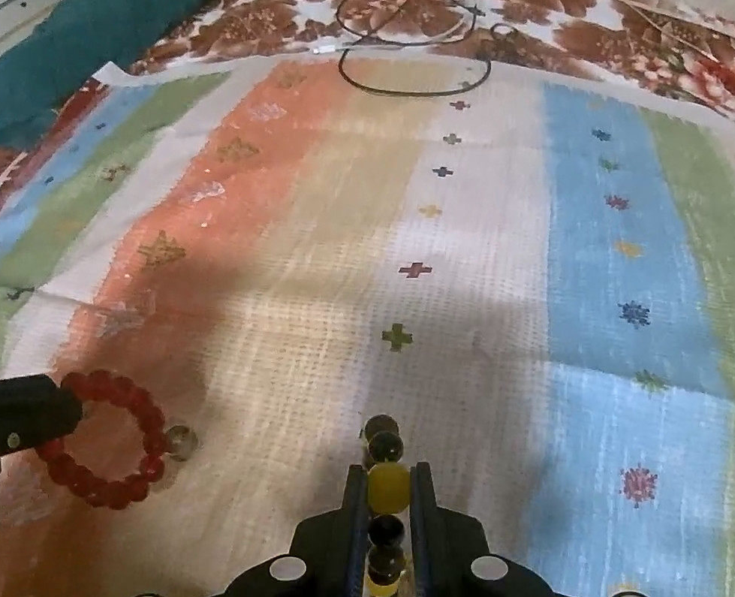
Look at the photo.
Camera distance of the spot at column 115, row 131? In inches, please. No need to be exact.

Roughly 20 in.

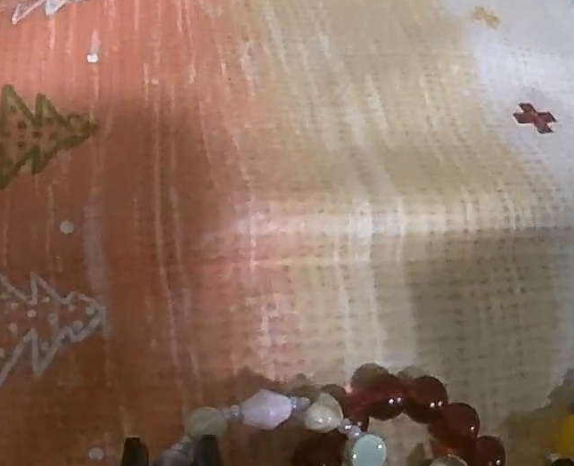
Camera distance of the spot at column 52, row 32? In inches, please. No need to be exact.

Roughly 7 in.

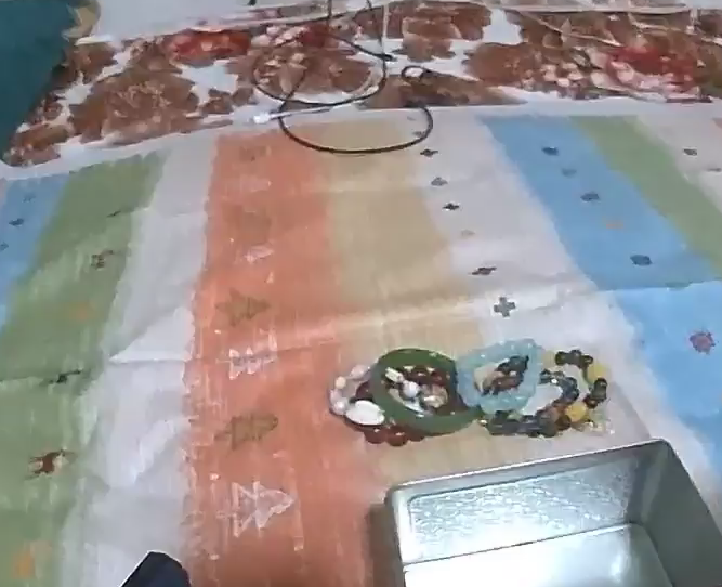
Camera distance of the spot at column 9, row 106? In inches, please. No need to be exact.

Roughly 34 in.

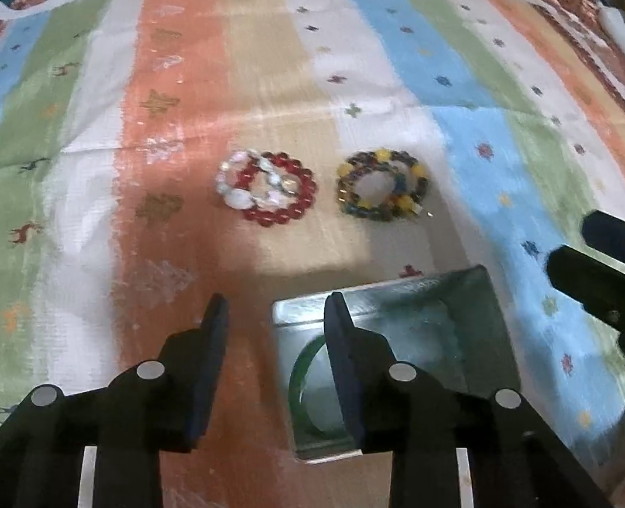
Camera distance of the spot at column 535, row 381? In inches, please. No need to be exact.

Roughly 10 in.

